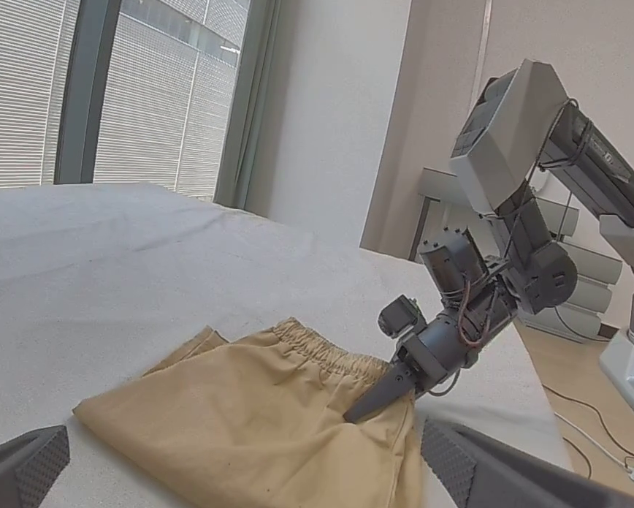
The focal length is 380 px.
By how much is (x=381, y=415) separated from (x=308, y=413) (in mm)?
68

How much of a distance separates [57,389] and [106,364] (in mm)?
65

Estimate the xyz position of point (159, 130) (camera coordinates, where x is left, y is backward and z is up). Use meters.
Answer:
(0.754, -1.681, 0.609)

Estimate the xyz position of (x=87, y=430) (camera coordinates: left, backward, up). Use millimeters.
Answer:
(181, -255, -148)

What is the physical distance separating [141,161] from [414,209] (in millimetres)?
1859

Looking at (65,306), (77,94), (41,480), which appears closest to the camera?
(41,480)

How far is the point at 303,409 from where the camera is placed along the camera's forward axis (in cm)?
34.5

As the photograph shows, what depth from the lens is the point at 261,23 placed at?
1.873m

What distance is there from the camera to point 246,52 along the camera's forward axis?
1904 mm

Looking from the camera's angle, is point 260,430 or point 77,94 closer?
point 260,430

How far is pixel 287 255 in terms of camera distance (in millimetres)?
941

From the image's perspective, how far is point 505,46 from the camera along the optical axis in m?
2.384

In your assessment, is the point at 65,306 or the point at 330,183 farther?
the point at 330,183

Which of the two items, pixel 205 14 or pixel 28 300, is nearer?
pixel 28 300

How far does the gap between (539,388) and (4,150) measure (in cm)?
162.2

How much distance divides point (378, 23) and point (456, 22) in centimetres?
89.0

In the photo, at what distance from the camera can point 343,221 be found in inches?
85.25

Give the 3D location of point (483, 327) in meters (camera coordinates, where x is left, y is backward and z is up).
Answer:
(-0.166, -0.369, -0.072)

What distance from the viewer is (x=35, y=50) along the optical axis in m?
1.005

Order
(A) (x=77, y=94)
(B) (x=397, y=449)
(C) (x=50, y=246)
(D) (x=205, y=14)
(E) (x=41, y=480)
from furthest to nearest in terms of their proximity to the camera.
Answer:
(D) (x=205, y=14) → (A) (x=77, y=94) → (C) (x=50, y=246) → (B) (x=397, y=449) → (E) (x=41, y=480)

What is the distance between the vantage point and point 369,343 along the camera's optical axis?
573 millimetres

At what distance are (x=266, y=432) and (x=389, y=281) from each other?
676mm

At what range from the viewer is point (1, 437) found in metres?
0.207
